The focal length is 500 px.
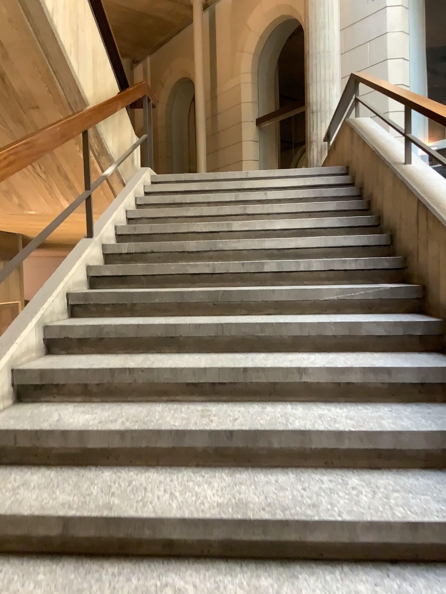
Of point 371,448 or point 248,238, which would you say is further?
point 248,238

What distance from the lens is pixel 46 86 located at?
143 inches

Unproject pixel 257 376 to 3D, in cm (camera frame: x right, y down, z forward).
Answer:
(15, 36, 209)

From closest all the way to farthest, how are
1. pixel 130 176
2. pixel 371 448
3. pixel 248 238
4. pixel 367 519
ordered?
pixel 367 519
pixel 371 448
pixel 248 238
pixel 130 176

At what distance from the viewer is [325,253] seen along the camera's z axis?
10.7 ft

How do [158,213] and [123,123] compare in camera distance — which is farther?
[123,123]

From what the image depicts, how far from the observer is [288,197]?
13.6 feet

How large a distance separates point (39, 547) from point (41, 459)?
0.35 meters

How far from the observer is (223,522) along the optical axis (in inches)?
56.7

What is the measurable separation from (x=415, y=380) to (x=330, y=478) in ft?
2.05

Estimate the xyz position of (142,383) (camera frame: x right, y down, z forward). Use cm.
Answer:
(-35, 40, 214)

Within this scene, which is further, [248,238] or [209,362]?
[248,238]

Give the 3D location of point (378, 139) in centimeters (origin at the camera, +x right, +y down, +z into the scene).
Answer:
(128, -124, 405)

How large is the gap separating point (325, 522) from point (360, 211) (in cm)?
287

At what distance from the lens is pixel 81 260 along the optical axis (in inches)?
120

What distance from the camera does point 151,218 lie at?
12.8 ft

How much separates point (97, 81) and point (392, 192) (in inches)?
92.7

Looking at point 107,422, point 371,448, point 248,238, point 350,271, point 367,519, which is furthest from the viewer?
point 248,238

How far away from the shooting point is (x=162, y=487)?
5.36 ft

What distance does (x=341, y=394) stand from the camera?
6.81 feet

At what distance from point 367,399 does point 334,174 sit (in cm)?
301

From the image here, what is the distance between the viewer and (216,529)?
1.44 meters

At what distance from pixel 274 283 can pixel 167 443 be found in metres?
1.35
